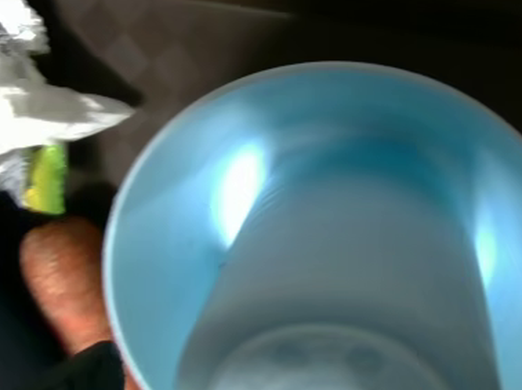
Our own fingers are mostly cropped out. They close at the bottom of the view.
Relative to the gripper, is the small light-blue bowl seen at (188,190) on the left? Yes or no?
Answer: yes
The carrot: how far in front of the fingers, along the direction the hand points?
Answer: approximately 5 cm
What's the forward offset of the small light-blue bowl from the fingertips along the tool axis?
Answer: approximately 3 cm
The carrot, left of the hand or right of it?
Answer: left
